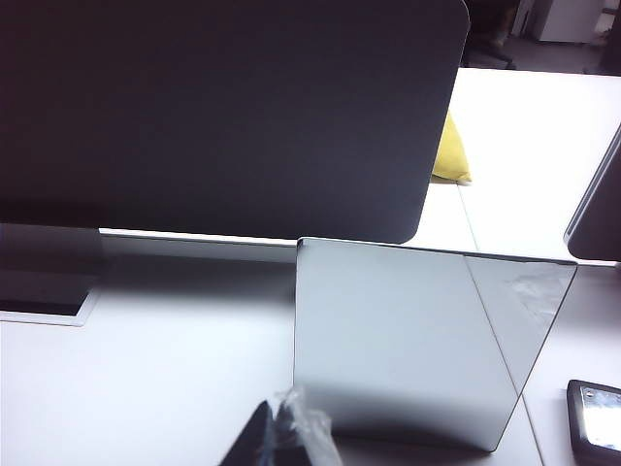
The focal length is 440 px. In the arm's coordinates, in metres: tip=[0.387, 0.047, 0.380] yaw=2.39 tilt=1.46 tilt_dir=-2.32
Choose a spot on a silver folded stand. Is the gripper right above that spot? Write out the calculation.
Silver folded stand: pixel (408, 350)
Where the gripper would land: below the picture
Error right in the picture ≈ 0.082 m
Error up in the picture ≈ 0.171 m
Picture right, in the arm's axes = (cos(yaw), sin(yaw)) = (cos(2.39), sin(2.39)) = (-0.731, 0.683)
Picture up, in the arm's axes = (-sin(yaw), cos(yaw)) = (-0.683, -0.731)
Move = error right * picture right + error up * picture up = 0.082 * (-0.731, 0.683) + 0.171 * (-0.683, -0.731) = (-0.177, -0.069) m
New position = tip + move = (0.387, 0.047) + (-0.177, -0.069) = (0.210, -0.022) m
Distance to move = sqrt((-0.177)^2 + (-0.069)^2) = 0.190 m
Lined up (within 0.02 m)? 0.190 >= 0.02, so no
